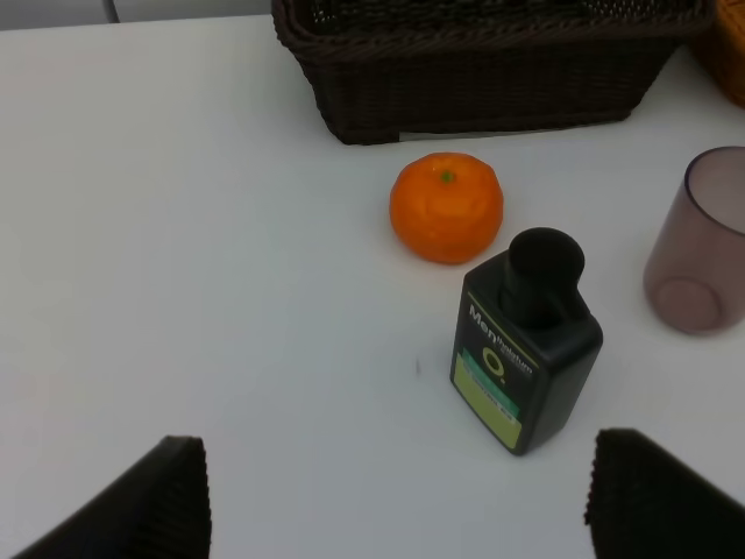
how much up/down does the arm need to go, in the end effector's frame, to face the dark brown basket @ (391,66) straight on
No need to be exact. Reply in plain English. In the end effector frame, the vertical misalignment between the approach axis and the dark brown basket @ (391,66) is 24 millimeters up.
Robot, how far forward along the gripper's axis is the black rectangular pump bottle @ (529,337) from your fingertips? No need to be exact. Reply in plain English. The remaining forward travel before the fingers are even with the black rectangular pump bottle @ (529,337) is 178 millimeters.
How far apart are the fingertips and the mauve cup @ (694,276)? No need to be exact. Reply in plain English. The Euclidean distance from the gripper fingertips to the mauve cup @ (694,276) is 318 millimeters.
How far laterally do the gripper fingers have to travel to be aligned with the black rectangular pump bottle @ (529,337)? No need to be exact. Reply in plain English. The horizontal offset in the image from the tool tip to the black rectangular pump bottle @ (529,337) is 65 millimeters right.
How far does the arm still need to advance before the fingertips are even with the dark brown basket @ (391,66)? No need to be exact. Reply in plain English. The forward offset of the dark brown basket @ (391,66) from the gripper's fingertips along the gripper's axis is 385 millimeters.
